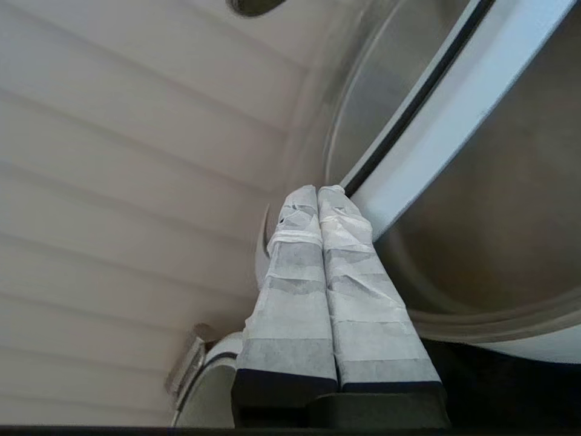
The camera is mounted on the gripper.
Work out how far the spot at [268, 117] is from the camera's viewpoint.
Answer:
That's 18 inches.
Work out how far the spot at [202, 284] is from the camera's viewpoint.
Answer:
That's 21 inches.
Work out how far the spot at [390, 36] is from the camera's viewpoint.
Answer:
That's 15 inches.
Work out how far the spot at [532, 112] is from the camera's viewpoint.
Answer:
That's 12 inches.
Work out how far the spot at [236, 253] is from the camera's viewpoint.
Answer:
That's 21 inches.
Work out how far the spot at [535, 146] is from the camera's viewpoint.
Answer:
That's 11 inches.
